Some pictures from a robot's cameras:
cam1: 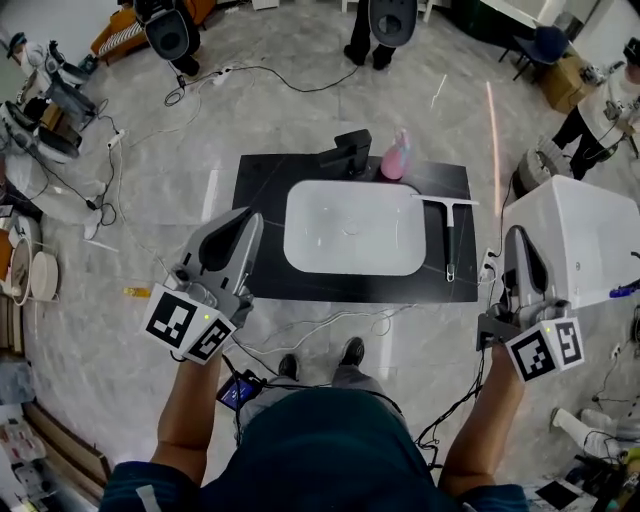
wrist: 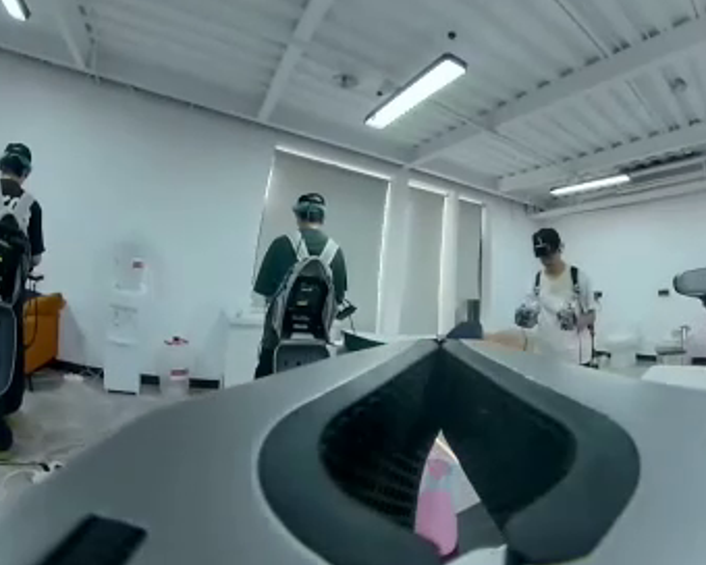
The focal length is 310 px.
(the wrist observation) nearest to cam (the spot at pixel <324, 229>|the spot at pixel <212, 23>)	The spot at pixel <212, 23>
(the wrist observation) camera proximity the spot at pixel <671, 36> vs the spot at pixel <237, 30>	The spot at pixel <671, 36>
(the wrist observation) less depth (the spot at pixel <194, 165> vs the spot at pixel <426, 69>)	The spot at pixel <426, 69>
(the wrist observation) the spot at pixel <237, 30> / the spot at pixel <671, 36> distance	3.04 m
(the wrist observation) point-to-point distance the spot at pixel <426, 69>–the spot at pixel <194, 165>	2.39 m
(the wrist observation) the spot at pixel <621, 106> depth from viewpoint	1.80 m
